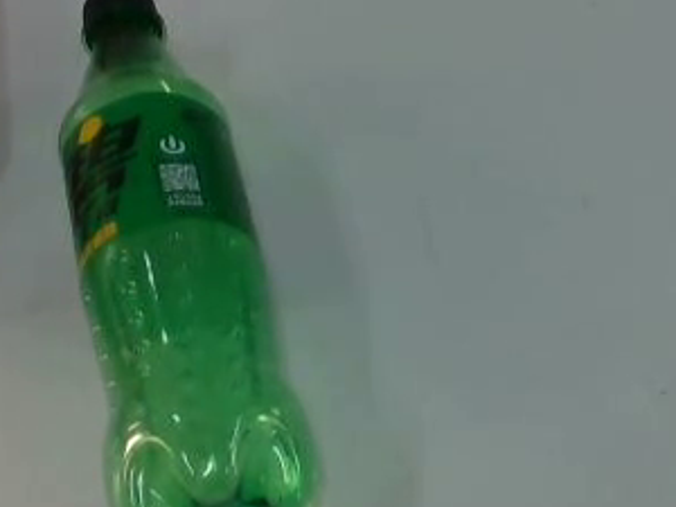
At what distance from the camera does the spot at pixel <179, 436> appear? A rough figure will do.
40 centimeters
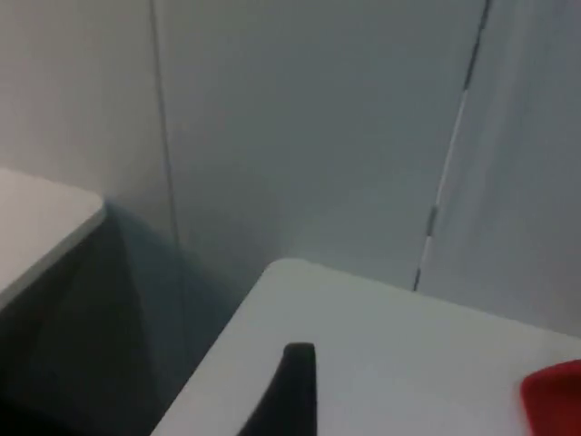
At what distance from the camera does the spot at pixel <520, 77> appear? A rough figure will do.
56 centimeters
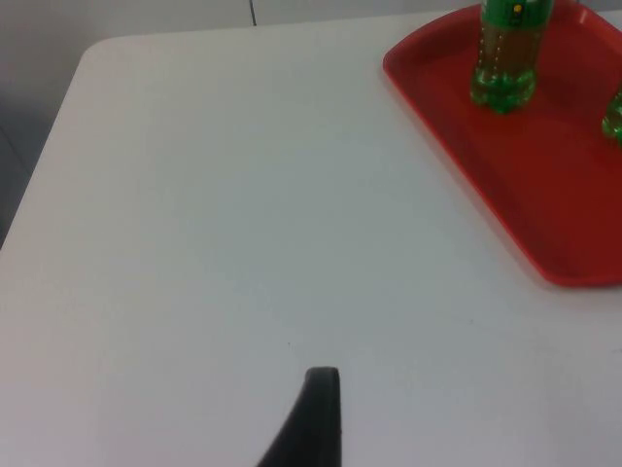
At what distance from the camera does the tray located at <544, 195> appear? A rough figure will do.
52 centimeters
